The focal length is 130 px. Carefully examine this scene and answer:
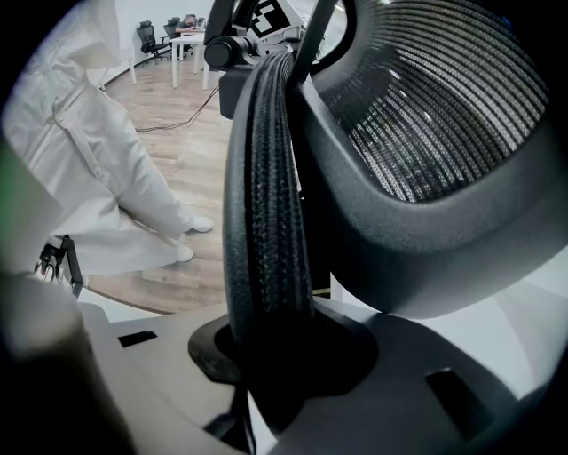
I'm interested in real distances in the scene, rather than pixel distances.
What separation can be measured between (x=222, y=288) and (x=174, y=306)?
0.347m

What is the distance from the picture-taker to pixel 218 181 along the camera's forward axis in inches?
39.64

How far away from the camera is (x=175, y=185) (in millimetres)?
848

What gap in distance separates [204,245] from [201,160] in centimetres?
74.1

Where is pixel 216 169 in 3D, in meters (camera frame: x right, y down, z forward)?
(-0.586, -0.487, 1.023)

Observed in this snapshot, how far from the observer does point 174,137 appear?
92.1cm

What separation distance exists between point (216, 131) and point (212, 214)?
916 millimetres

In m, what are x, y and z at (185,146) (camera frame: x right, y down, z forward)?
(-0.910, -0.732, 0.949)

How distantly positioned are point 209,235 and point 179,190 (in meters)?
0.439

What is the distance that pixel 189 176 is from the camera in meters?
0.912

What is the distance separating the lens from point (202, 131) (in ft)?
3.470

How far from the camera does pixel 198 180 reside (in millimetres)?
936

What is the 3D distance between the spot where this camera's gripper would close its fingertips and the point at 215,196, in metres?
1.050

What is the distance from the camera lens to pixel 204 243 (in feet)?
2.771

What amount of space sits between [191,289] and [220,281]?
0.203 m

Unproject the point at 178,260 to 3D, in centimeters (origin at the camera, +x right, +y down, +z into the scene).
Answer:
(-69.7, 22.7, 73.4)

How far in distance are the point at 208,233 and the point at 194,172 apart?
1.736ft

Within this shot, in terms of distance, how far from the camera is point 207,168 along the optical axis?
0.992 m

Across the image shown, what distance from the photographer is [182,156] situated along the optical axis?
0.919m
